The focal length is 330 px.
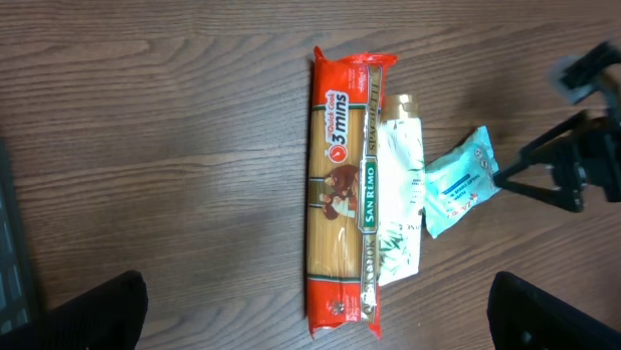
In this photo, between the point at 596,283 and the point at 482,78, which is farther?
the point at 596,283

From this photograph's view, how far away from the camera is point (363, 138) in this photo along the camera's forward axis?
336 millimetres

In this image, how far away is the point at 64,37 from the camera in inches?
12.31

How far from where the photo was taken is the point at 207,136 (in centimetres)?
34.5

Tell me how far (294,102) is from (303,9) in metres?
0.107

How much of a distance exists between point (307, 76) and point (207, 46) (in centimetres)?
11.2

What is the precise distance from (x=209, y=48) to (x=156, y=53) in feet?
0.175

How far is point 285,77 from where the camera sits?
364 millimetres

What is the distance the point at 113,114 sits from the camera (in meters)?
0.323

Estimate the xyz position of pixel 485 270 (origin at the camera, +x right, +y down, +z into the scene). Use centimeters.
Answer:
(23.2, 12.6, 42.8)

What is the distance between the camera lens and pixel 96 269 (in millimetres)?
320

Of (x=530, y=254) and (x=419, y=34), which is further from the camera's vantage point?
(x=530, y=254)

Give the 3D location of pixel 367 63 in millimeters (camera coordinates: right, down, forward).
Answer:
(60, -116, 341)

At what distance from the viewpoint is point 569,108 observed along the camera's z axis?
460mm

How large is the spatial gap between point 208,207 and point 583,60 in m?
0.375

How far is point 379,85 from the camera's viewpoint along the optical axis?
337mm

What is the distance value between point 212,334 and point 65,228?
0.180 m

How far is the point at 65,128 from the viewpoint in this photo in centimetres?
31.3

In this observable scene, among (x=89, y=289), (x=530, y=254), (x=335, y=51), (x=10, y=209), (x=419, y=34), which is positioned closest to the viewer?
(x=10, y=209)

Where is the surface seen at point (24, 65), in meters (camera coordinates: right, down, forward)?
(-0.269, -0.103, 0.305)

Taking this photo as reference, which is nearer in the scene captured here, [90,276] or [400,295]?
[90,276]

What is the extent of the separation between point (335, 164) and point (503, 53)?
0.295 metres

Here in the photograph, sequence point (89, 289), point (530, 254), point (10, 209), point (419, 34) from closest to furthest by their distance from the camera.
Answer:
point (10, 209), point (89, 289), point (419, 34), point (530, 254)
